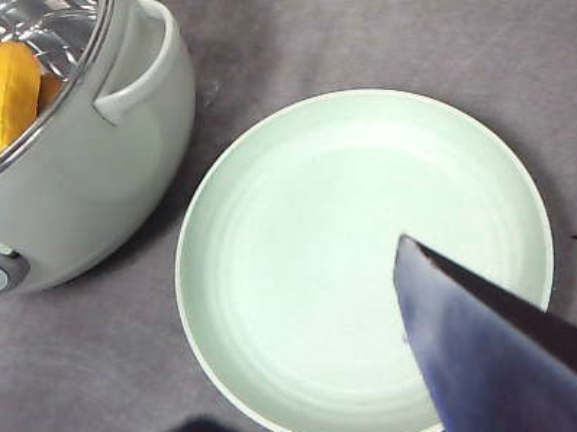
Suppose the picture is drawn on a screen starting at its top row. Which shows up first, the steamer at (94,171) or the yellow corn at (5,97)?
the yellow corn
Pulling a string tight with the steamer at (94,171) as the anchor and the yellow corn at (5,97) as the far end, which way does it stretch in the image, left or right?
left
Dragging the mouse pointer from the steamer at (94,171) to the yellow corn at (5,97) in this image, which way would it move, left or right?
left
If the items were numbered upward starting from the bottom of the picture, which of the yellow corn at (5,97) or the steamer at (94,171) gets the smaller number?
the steamer
